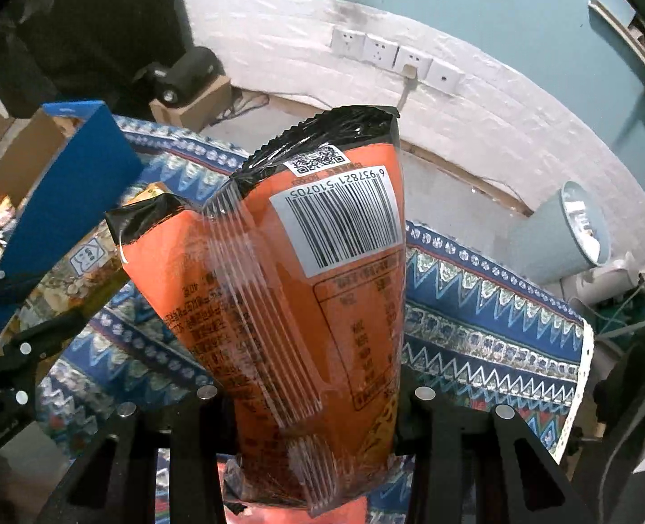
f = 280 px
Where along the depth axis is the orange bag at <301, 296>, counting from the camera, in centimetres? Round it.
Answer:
6
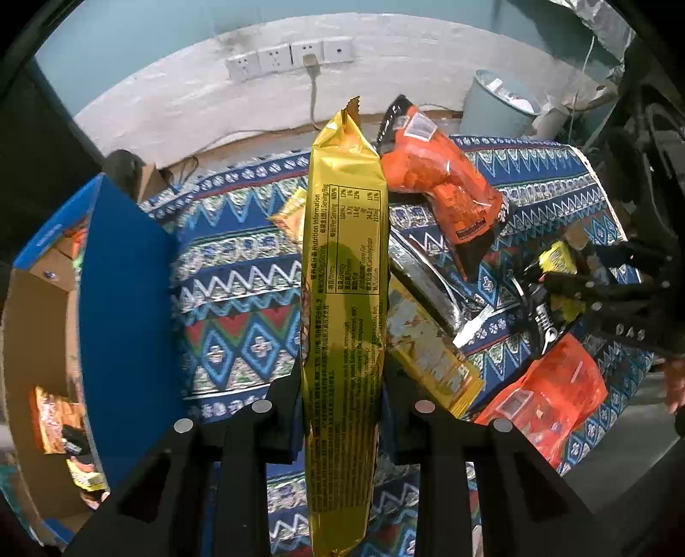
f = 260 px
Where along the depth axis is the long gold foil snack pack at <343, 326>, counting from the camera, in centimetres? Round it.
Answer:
9
